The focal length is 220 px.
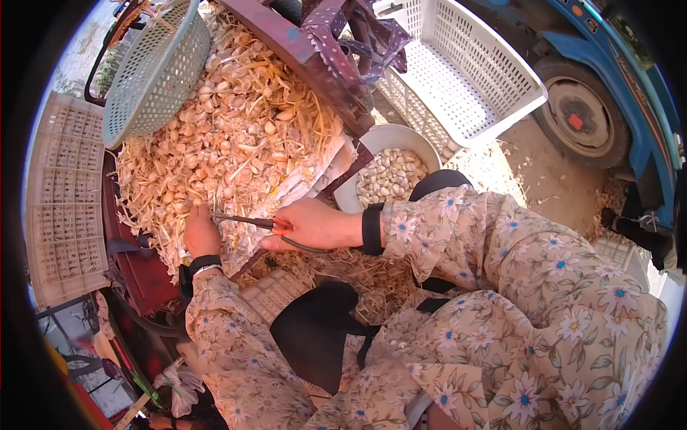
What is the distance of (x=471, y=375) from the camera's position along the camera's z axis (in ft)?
0.37

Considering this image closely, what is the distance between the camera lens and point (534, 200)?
0.66m

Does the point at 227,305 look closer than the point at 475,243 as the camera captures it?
No

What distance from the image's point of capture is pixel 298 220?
0.900 ft

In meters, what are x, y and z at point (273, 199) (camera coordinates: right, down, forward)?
(-0.145, -0.034, 0.364)

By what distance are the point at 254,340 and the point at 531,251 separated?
13.53 inches

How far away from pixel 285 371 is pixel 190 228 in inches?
11.90

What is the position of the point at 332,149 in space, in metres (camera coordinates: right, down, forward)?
(-0.036, -0.106, 0.320)

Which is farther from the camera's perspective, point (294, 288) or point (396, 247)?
point (294, 288)

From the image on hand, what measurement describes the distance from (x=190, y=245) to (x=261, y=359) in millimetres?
242

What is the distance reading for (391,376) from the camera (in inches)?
7.47

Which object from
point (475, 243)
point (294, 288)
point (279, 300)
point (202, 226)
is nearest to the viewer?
point (475, 243)

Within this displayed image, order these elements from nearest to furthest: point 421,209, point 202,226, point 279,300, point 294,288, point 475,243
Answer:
point 475,243, point 421,209, point 202,226, point 279,300, point 294,288

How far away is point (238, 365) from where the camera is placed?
214 millimetres

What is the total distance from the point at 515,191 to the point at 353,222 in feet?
2.41

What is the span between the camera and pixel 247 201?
375 mm

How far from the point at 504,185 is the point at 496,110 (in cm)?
29.8

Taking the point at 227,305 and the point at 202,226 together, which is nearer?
the point at 227,305

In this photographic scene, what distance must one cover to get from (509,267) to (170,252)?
1.969ft

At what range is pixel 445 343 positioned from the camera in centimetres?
18.7

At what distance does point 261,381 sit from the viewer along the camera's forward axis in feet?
0.63

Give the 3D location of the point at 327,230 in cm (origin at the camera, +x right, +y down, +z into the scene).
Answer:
(-3.5, 1.3, 26.8)

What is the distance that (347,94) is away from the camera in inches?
7.99
